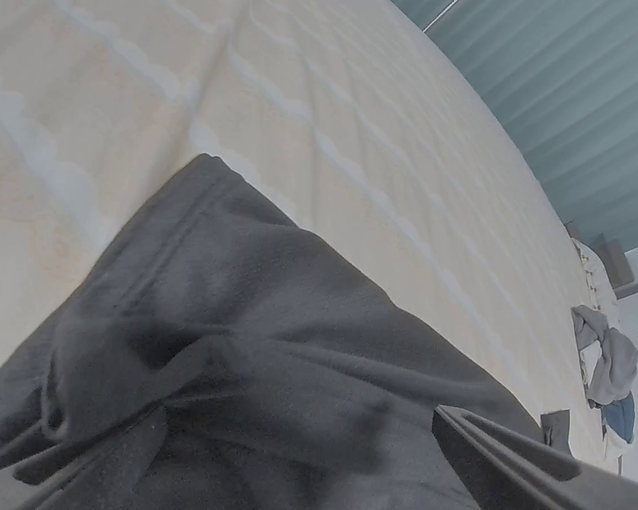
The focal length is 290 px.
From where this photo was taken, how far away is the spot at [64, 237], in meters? 0.080 m
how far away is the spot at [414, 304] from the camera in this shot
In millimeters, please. 181 mm
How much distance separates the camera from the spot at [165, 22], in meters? 0.155 m
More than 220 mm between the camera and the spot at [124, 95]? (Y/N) N
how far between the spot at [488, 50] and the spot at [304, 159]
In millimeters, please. 1471 mm
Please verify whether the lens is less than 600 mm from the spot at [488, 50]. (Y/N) N
